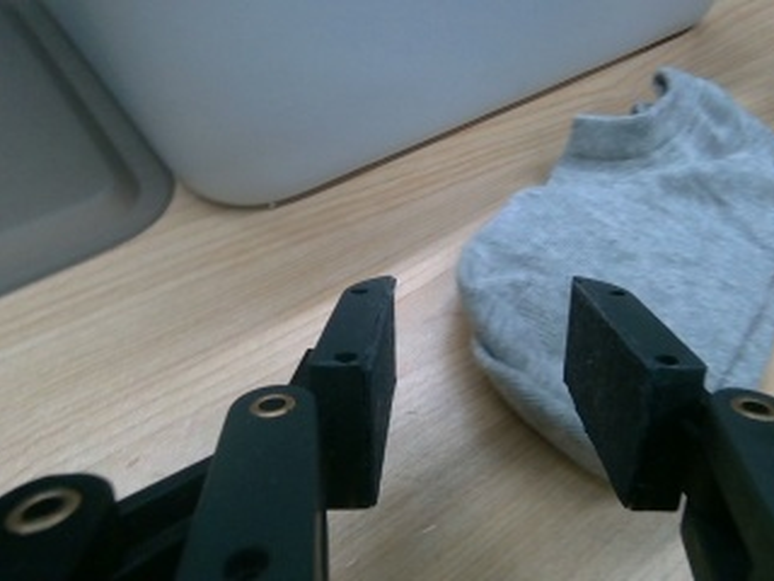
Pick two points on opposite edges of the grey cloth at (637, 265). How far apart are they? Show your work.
Real size: about 8.2 cm
Endpoints: (545, 184), (761, 375)
Size in pixels = sqrt((761 - 545)^2 + (375 - 184)^2) = 288 px
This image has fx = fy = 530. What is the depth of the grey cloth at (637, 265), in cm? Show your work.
Depth = focal length * real size / size in pixels = 530 * 8.2 / 288 = 15.1 cm
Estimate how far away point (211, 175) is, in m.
0.160
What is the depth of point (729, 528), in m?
0.063
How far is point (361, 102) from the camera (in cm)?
16.6
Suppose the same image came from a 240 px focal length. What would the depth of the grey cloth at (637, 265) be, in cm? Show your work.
Depth = focal length * real size / size in pixels = 240 * 8.2 / 288 = 6.8 cm
